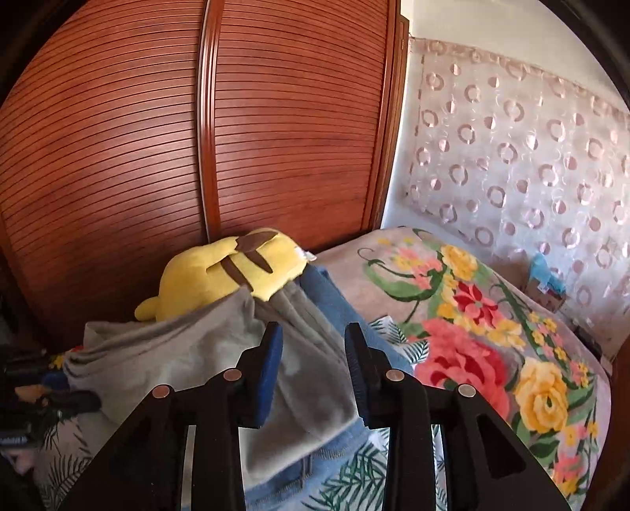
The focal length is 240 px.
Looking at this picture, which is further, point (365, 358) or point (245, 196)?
point (245, 196)

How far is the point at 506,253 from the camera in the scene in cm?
131.1

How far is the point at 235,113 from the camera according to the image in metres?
0.591

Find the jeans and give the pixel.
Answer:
(335, 299)

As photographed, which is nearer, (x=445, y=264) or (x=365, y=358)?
(x=365, y=358)

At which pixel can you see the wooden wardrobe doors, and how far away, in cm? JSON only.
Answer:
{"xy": [197, 138], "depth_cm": 56.8}

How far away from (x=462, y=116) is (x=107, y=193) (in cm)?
195.5

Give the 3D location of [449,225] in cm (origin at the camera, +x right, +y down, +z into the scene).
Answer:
(105.4, -34.5, 166.5)

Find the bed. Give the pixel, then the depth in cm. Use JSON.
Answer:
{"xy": [492, 334], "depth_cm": 61.1}

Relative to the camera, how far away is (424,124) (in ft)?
4.931

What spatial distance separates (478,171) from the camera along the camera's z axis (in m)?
1.315

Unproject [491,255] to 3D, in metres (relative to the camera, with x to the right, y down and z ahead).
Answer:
(1.270, -0.110, 1.419)

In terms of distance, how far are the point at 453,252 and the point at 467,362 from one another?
569mm

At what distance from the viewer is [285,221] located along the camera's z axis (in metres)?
0.927

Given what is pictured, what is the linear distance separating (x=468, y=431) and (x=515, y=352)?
79.4 cm

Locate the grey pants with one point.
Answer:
[189,354]

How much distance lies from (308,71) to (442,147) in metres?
1.311

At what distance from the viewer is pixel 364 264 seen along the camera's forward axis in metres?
0.809

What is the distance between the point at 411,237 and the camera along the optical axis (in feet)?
3.307

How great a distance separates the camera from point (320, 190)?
0.945 m

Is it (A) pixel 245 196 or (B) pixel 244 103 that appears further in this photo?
(A) pixel 245 196
